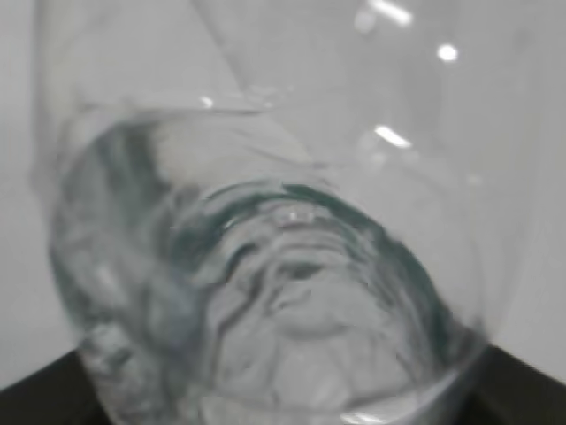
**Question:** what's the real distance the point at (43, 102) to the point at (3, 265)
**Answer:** ~5.2 inches.

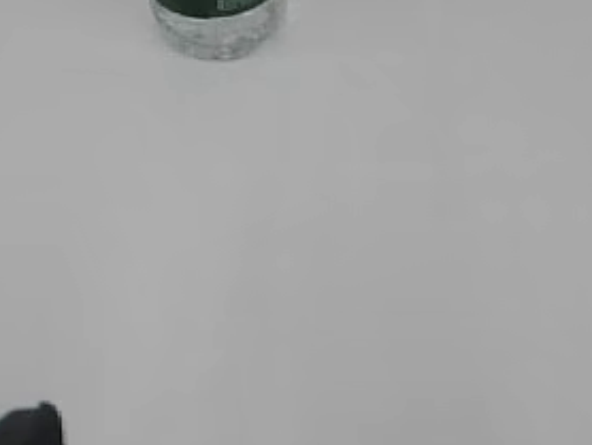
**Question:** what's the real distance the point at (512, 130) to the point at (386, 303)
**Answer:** ~4.2 inches.

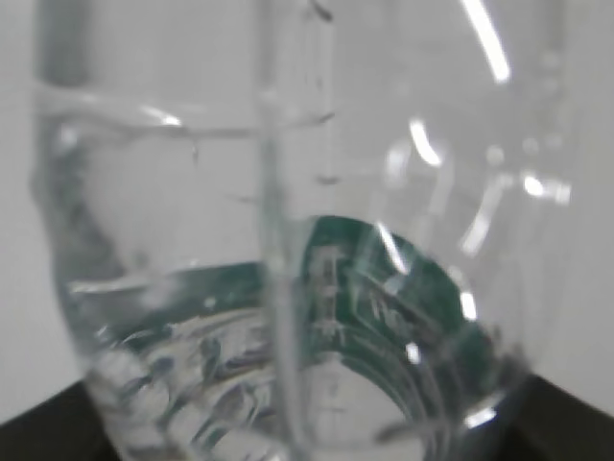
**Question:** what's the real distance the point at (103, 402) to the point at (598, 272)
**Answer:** ~10.5 inches.

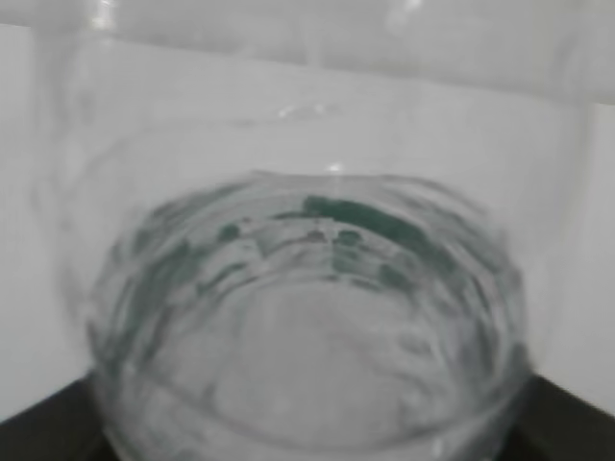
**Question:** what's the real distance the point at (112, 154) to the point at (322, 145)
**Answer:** ~5.1 inches.

